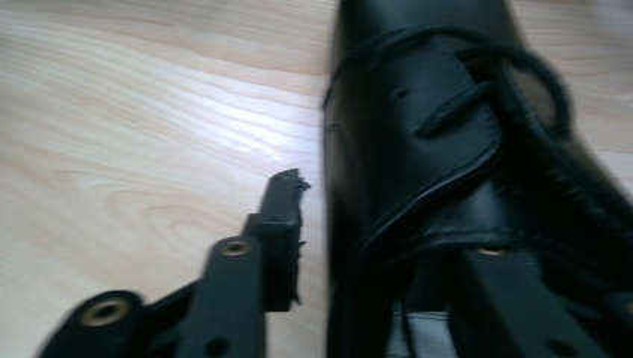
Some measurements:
[request] How long would a straight line from the spot at [38, 267] to the spot at [605, 133] be, in centimetres? No need to be exact. Format: JSON
[reply] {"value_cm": 32}
[request] Between the spot at [605, 133] and the spot at [223, 266], which is nearer the lens? Format: JSON
[reply] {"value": "spot at [223, 266]"}
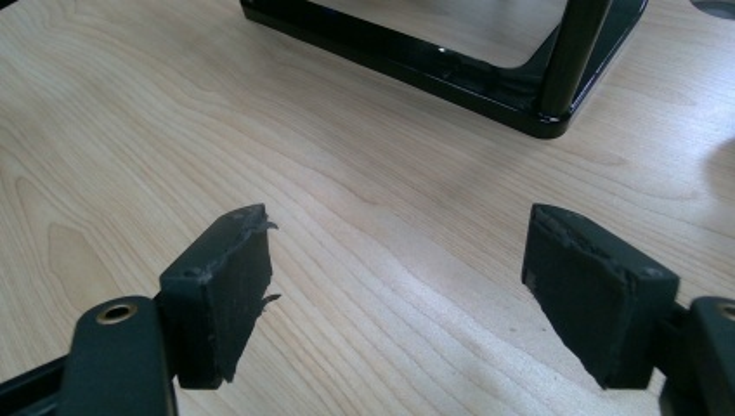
[request] How long would a straight line from the spot at [543, 333] to the wooden table seen at [175, 130] be, in centimetres? No need to be exact. Format: JSON
[reply] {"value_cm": 25}
[request] Between the spot at [543, 333] and the spot at [108, 156], which is nearer the lens? Format: JSON
[reply] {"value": "spot at [543, 333]"}
